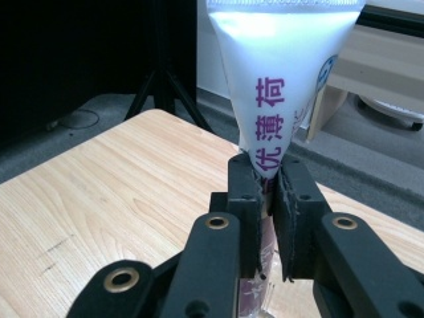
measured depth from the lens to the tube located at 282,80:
0.073m.
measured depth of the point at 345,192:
1.238m.
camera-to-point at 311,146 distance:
1.475m.
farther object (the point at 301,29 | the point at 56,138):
The point at 56,138.
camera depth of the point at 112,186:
0.411m.
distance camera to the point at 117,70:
1.665m.
